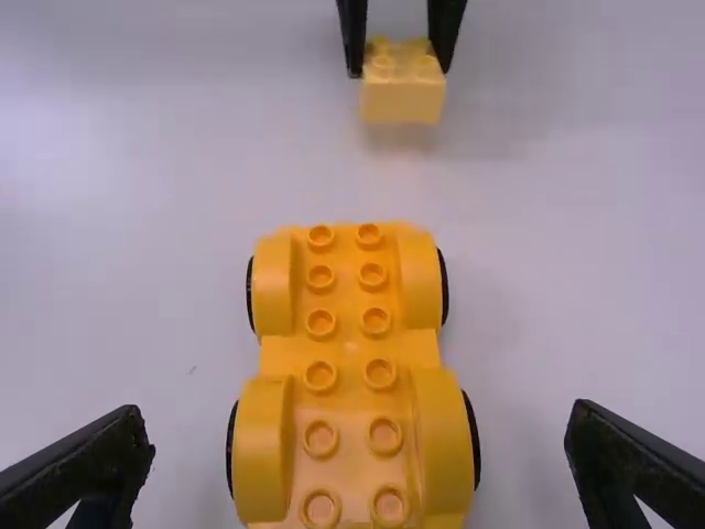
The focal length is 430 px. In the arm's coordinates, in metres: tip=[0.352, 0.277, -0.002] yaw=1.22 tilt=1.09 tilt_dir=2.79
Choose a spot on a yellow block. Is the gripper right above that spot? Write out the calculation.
Yellow block: at (403, 98)
Where the gripper would land: (357, 446)
Offset right in the picture ≈ 0.020 m
Offset up in the picture ≈ 0.130 m
Picture right, in the arm's axes = (cos(yaw), sin(yaw)) = (cos(1.22), sin(1.22)) = (0.344, 0.939)
Picture up, in the arm's axes = (-sin(yaw), cos(yaw)) = (-0.939, 0.344)
Move = offset right × picture right + offset up × picture up = 0.020 × (0.344, 0.939) + 0.130 × (-0.939, 0.344) = (-0.115, 0.064) m
New position = tip + move = (0.352, 0.277) + (-0.115, 0.064) = (0.237, 0.341) m
Distance to move = √((-0.115)² + 0.064²) = 0.132 m
Lined up (within 0.02 m)? 0.132 ≥ 0.02, so no
